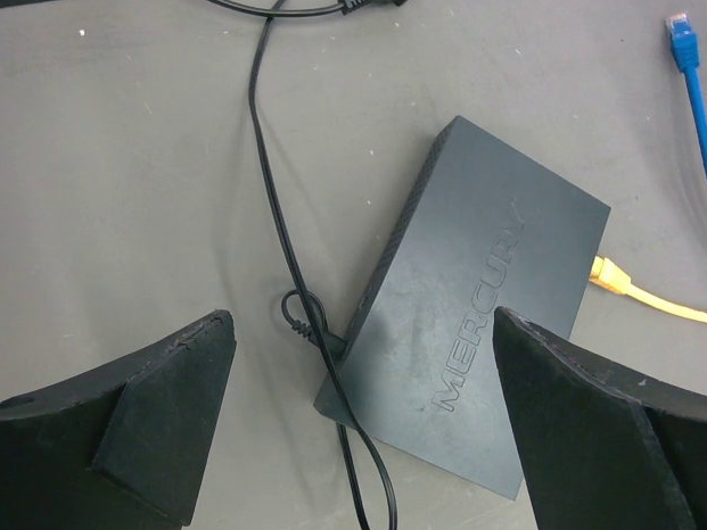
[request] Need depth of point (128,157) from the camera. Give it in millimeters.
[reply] I'd say 210 mm.
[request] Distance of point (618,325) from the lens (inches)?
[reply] Depth: 10.0 in.
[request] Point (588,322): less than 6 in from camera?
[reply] no
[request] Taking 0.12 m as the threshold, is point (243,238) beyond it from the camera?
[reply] yes
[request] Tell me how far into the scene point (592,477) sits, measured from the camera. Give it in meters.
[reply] 0.083 m from the camera.
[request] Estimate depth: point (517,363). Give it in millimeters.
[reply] Approximately 123 mm.
